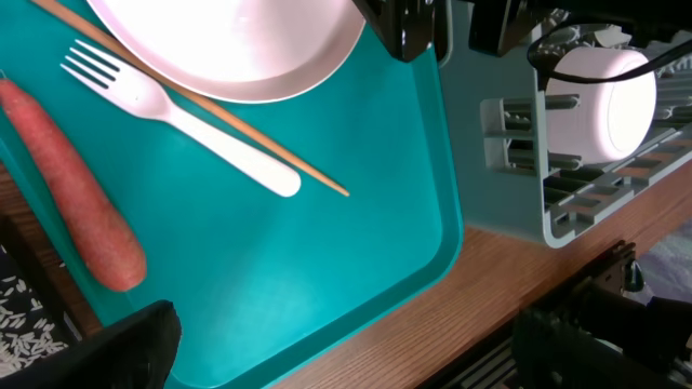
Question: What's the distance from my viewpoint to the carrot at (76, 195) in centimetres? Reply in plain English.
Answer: The depth is 19.6 cm.

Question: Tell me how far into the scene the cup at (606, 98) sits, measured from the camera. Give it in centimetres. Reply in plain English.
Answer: 29.4 cm from the camera.

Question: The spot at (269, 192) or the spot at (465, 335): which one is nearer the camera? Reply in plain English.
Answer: Looks like the spot at (269, 192).

